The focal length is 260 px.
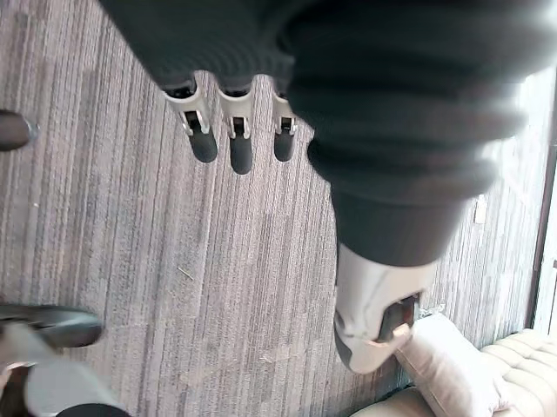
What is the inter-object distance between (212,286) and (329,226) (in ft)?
1.26

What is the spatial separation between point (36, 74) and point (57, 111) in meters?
0.06

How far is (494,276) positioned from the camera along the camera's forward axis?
1.61m

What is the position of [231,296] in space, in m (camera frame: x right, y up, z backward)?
(-0.133, -0.203, -0.653)

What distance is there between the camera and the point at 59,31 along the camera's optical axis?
1.422ft

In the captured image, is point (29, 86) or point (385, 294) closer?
point (385, 294)

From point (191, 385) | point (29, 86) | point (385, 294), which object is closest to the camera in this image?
point (385, 294)

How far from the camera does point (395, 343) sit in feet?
0.30

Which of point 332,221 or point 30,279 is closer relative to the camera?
point 30,279

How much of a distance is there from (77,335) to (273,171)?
0.52 m

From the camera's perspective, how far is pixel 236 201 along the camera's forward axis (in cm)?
63.0

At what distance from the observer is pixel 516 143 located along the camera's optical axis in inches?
64.23

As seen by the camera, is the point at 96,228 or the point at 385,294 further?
the point at 96,228

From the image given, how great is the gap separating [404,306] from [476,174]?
0.142ft

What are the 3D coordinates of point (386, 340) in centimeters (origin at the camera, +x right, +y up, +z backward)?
(3.5, -4.3, -9.0)

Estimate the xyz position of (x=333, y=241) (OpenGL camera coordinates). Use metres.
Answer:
(0.152, -0.080, -0.822)

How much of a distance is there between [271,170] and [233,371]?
528mm

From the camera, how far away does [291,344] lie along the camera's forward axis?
0.77 metres

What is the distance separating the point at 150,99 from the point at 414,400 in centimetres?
123.5

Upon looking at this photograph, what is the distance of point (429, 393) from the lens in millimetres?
876

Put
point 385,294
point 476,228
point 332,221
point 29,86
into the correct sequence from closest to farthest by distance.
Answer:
1. point 385,294
2. point 29,86
3. point 332,221
4. point 476,228

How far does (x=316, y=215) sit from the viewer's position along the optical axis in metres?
0.77

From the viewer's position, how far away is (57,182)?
452mm
